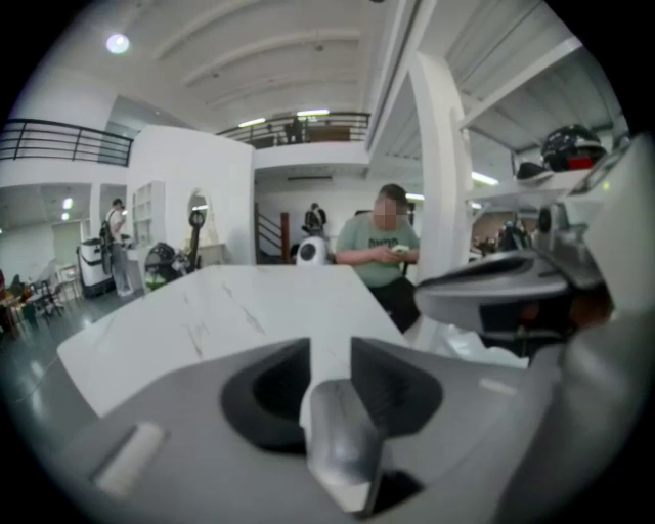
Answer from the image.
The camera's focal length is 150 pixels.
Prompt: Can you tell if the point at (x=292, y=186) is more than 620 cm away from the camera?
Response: no

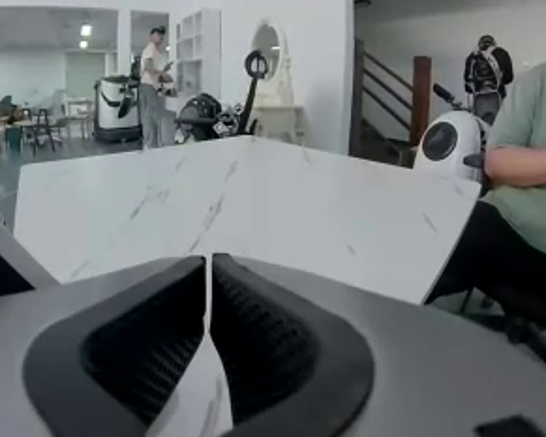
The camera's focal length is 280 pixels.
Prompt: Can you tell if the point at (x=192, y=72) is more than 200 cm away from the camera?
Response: yes

